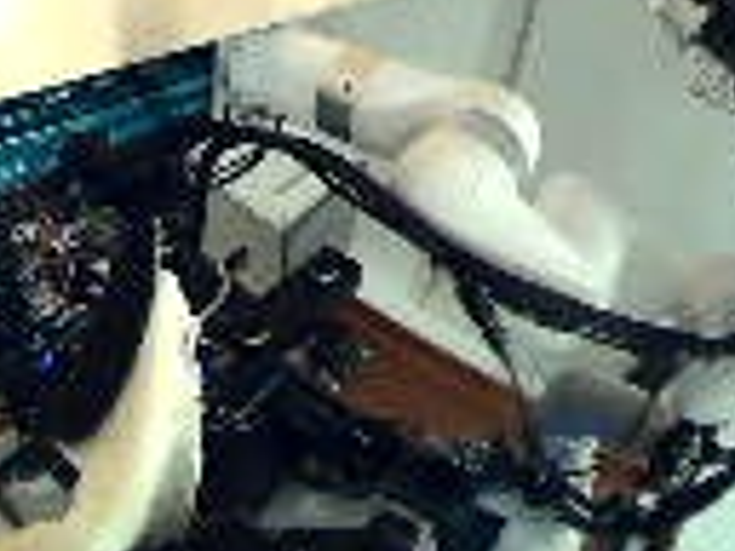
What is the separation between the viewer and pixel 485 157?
0.315 metres

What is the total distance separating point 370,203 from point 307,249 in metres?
1.107

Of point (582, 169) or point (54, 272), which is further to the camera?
point (582, 169)

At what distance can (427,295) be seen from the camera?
175.1 cm

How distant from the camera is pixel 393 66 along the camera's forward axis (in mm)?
389

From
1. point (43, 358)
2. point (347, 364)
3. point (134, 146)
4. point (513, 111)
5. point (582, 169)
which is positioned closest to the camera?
point (347, 364)

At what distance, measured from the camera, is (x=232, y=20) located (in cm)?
33.9

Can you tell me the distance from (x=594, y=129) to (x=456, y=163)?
3.294ft

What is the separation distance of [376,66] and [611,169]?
3.339 ft

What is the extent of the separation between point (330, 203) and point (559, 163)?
2.185ft

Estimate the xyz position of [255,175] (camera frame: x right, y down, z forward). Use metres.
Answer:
(-0.330, -0.288, 1.288)

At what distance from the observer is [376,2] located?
1.115m

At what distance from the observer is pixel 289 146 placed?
333 mm

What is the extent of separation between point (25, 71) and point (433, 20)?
1128 mm

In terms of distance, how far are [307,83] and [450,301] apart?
1398mm

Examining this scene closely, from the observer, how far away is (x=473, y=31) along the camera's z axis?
1067mm

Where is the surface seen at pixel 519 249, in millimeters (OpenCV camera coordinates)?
(99, -11, 302)

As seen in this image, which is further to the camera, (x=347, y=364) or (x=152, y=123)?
(x=152, y=123)

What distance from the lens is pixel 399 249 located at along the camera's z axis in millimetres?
1684

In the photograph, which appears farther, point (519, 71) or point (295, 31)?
point (519, 71)

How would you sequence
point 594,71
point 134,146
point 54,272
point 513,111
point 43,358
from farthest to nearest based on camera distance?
point 594,71 > point 43,358 > point 54,272 > point 134,146 > point 513,111

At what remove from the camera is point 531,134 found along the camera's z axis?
0.364 meters

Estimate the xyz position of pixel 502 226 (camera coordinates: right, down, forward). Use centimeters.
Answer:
(8.8, -2.7, 30.3)
